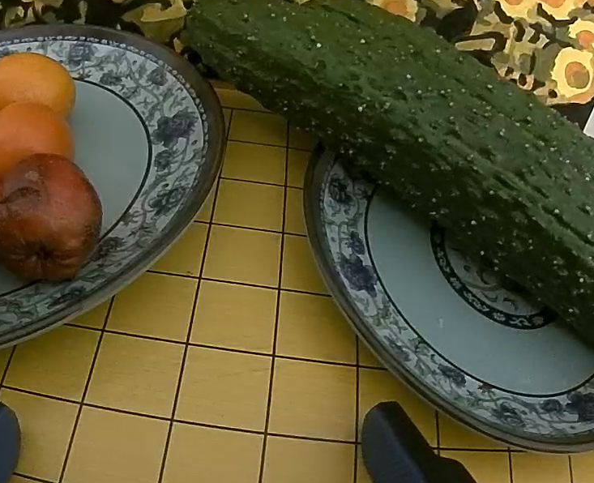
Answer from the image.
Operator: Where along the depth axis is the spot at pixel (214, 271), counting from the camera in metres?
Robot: About 0.148 m.
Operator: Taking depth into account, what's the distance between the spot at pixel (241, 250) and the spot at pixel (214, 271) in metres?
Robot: About 0.012 m.
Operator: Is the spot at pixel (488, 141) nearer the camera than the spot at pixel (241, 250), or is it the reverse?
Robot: The spot at pixel (488, 141).
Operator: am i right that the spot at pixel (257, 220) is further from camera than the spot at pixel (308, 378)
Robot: Yes.
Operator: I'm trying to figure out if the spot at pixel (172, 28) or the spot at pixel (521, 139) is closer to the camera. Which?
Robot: The spot at pixel (521, 139).
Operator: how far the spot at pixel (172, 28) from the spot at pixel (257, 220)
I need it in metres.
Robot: About 0.111 m.
